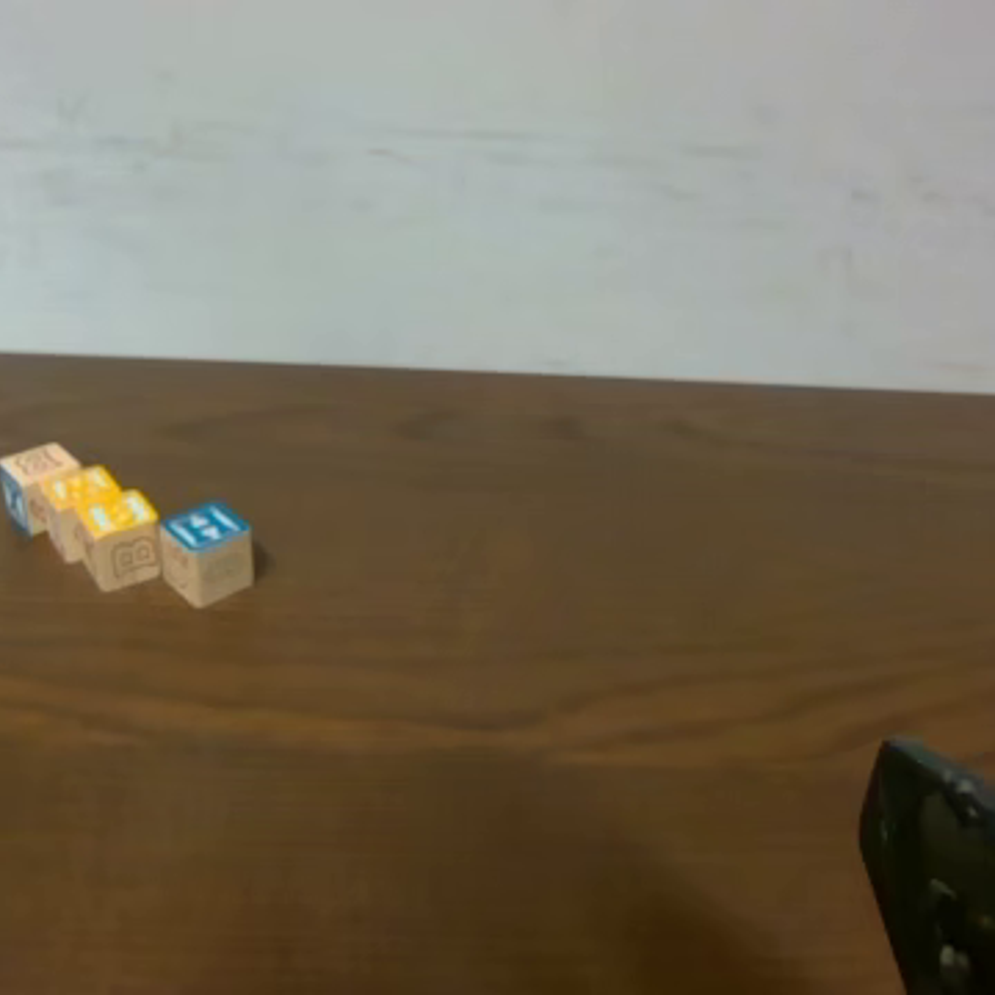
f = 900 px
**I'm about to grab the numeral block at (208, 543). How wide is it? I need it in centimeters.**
Around 4.0 cm

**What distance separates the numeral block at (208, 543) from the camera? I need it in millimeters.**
Around 374 mm

